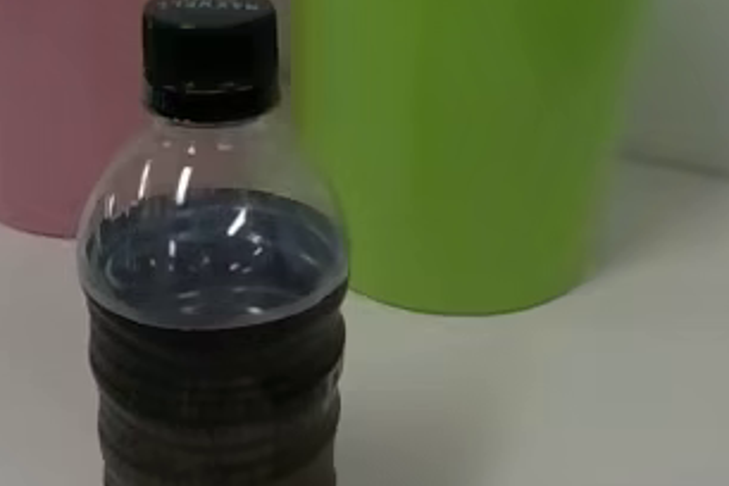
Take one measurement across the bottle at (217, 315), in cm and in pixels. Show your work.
True size ≈ 6.3 cm
Edges: (90, 331), (343, 301)
Apparent size = √((343 − 90)² + (331 − 301)²) = 255 px
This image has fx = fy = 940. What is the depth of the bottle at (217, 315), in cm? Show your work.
Distance = focal length × true size ÷ apparent size = 940 × 6.3 ÷ 255 = 23.2 cm
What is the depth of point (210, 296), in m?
0.21
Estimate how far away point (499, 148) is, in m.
0.38
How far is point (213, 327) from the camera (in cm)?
21.4
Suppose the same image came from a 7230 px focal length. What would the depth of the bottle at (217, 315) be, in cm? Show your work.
Distance = focal length × true size ÷ apparent size = 7230 × 6.3 ÷ 255 = 178.6 cm
